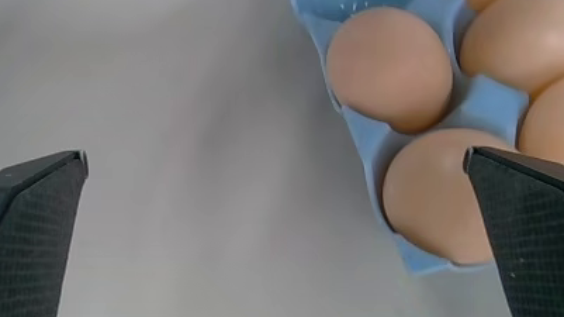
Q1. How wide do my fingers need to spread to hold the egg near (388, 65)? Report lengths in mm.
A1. 42 mm

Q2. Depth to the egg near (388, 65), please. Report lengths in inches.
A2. 6.8 in

